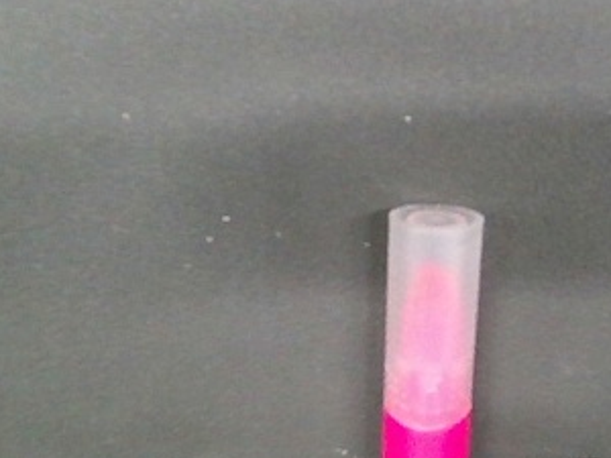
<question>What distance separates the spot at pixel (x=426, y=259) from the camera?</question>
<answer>about 131 mm</answer>
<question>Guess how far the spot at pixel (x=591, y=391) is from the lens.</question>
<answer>about 139 mm</answer>
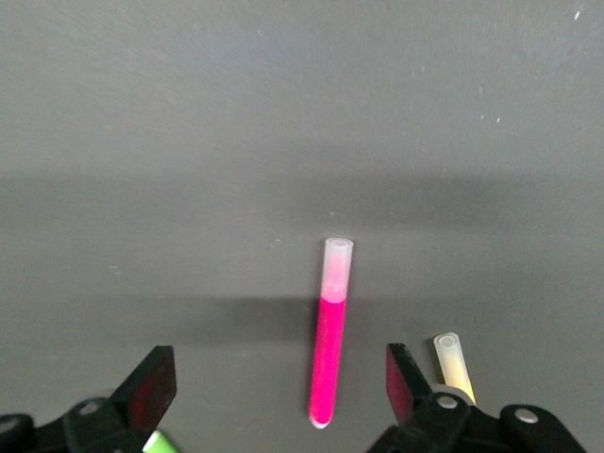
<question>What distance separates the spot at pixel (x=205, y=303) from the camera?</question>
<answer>about 230 mm</answer>
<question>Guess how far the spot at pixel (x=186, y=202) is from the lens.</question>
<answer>about 211 mm</answer>
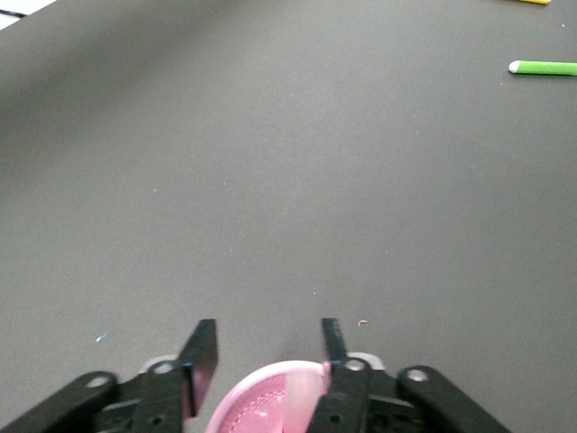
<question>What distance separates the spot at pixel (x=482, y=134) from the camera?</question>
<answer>about 420 mm</answer>
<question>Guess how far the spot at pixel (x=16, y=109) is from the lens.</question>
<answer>about 376 mm</answer>
